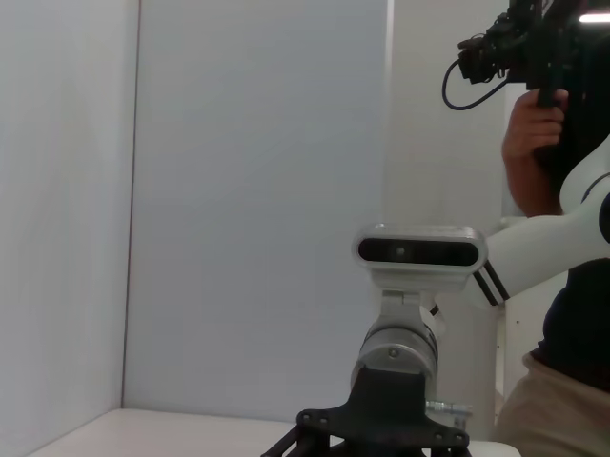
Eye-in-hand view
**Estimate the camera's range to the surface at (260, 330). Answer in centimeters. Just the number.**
85.8

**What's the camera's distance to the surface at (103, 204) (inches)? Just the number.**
32.2

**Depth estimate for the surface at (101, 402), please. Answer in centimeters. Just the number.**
83.7

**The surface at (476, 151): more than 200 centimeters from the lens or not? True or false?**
False

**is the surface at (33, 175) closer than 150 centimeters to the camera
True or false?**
True

